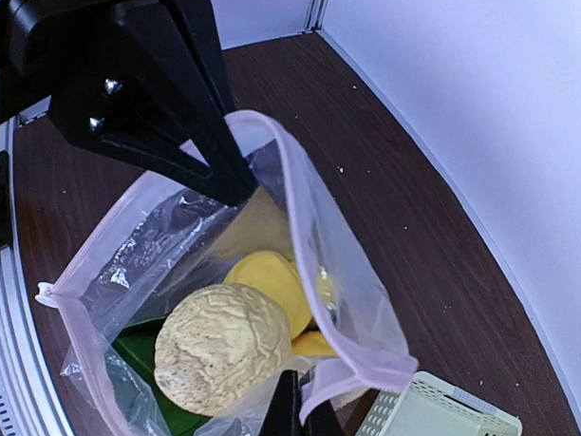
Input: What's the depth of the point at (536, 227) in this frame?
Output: 0.415 metres
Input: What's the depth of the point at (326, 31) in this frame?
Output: 0.686 metres
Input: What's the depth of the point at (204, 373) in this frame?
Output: 0.115 metres
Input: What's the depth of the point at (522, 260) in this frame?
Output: 0.460 metres
